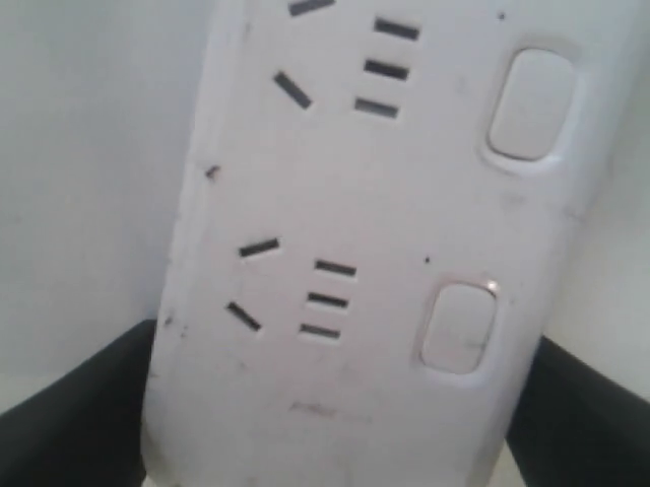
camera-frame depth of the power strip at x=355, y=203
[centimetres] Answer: 7.8 centimetres.
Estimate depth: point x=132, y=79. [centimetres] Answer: Approximately 11.3 centimetres.
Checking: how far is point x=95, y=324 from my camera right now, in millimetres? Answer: About 125 millimetres from the camera.
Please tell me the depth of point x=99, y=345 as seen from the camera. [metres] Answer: It's about 0.126 metres away.
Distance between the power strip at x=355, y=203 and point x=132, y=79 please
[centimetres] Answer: Somewhere around 6.7 centimetres.
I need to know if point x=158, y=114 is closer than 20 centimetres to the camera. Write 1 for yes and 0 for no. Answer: 1
